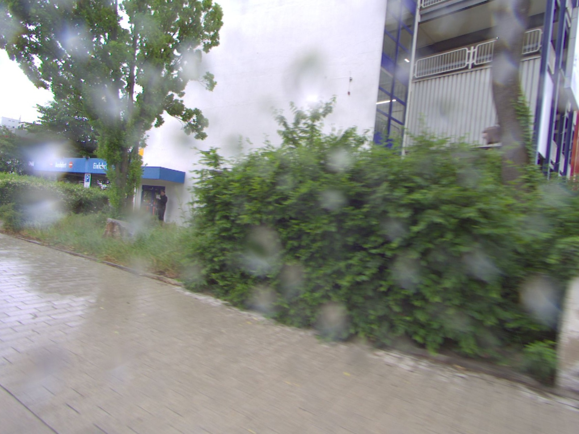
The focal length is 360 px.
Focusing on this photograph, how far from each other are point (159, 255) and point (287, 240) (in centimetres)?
356

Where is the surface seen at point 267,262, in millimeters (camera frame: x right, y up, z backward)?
(-307, -623, -5041)

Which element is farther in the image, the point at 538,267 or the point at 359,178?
the point at 538,267

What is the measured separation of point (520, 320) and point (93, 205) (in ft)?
56.9

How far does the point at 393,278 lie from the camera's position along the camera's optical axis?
13.3 feet

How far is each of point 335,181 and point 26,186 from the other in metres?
14.6

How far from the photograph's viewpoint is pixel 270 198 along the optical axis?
5.06m

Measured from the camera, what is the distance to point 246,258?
542 centimetres

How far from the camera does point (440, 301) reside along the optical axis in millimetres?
3768

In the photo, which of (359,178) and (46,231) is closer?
(359,178)

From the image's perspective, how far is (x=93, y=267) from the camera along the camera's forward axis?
701 cm

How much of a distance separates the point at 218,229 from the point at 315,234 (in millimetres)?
1654

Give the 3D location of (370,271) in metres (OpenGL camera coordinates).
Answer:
(0.97, -0.63, -4.20)

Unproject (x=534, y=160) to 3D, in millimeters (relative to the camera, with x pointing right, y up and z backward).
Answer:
(4146, 925, -5887)

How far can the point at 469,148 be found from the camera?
4368mm

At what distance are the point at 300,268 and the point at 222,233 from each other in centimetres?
149

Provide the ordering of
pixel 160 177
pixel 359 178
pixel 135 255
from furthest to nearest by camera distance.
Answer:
pixel 160 177 → pixel 135 255 → pixel 359 178

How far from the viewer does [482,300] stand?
387cm

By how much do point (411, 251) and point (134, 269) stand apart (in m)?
5.34

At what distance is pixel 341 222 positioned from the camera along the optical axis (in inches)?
180

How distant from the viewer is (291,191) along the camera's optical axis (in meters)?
4.91

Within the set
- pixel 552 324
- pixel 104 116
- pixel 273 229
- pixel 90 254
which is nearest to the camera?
pixel 552 324

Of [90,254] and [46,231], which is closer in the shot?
[90,254]
